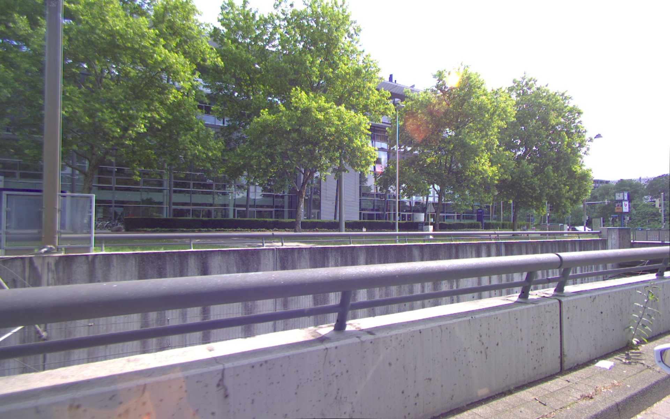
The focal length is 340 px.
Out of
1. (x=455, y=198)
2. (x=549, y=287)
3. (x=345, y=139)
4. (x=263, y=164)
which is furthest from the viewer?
(x=455, y=198)

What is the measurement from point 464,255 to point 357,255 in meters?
5.22

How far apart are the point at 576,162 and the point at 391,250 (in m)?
32.4

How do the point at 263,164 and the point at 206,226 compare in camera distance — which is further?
the point at 206,226

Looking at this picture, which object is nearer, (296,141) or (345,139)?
(296,141)

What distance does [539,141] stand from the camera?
3506cm

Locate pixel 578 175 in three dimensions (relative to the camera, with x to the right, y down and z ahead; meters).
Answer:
(25.37, -3.68, 36.22)

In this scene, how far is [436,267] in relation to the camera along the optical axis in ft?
43.1

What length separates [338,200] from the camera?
4947cm

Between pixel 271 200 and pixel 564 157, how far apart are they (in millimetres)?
38026

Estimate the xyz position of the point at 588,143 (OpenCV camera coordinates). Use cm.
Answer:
(2534, -667, 3467)

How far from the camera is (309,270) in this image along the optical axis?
10435 mm

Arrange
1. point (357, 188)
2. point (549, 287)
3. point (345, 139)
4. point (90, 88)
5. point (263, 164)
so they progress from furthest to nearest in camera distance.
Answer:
point (357, 188) → point (263, 164) → point (345, 139) → point (549, 287) → point (90, 88)

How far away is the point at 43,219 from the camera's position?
47.0 meters

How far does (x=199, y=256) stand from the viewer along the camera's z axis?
889 centimetres

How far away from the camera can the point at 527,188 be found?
33.4m

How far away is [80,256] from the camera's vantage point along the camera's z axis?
762cm

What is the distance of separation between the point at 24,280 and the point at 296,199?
134ft

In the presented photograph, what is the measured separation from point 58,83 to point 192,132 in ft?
62.7

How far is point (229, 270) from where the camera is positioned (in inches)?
364

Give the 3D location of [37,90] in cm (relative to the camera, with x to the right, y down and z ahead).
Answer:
(-133, -52, 152)

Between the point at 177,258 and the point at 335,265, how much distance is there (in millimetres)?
4598

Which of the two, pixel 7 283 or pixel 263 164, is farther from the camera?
pixel 263 164
